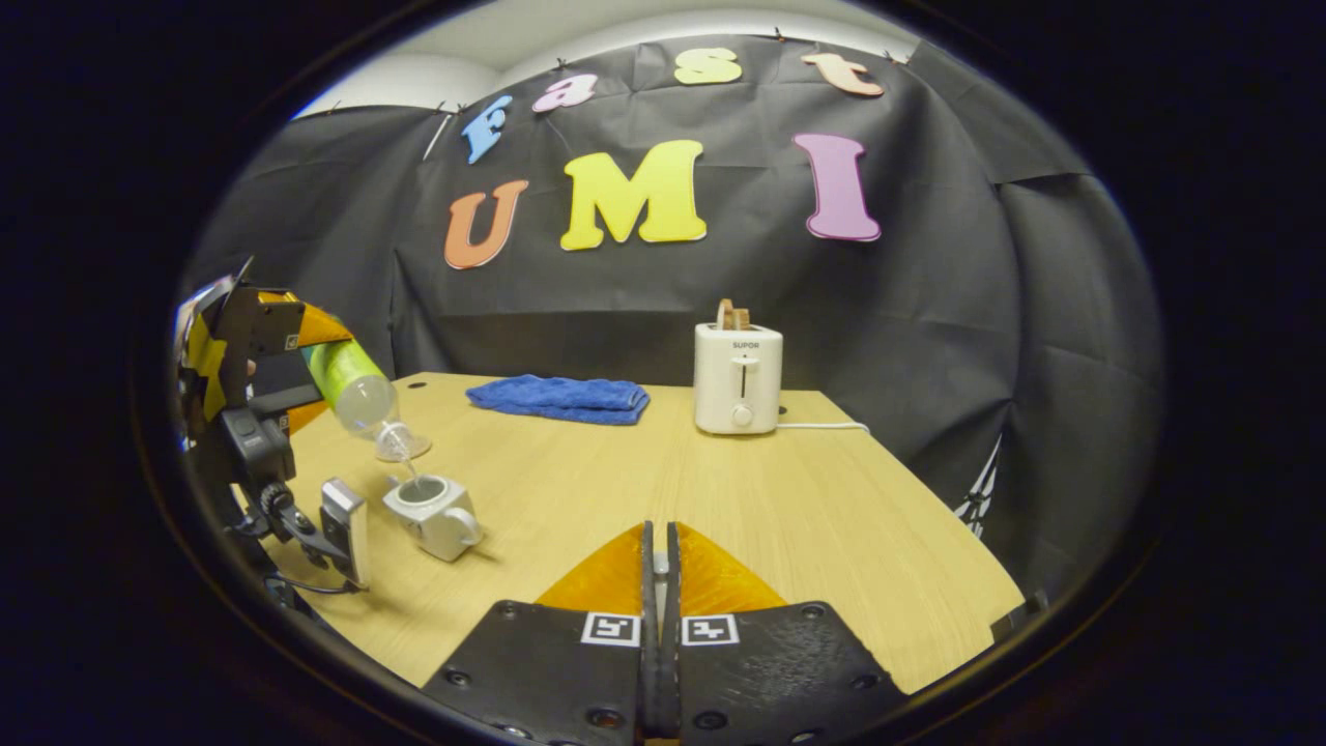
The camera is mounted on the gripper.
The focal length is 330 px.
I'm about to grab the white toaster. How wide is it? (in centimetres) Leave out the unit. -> 12.4
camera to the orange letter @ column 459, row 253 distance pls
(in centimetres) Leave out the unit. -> 77.3
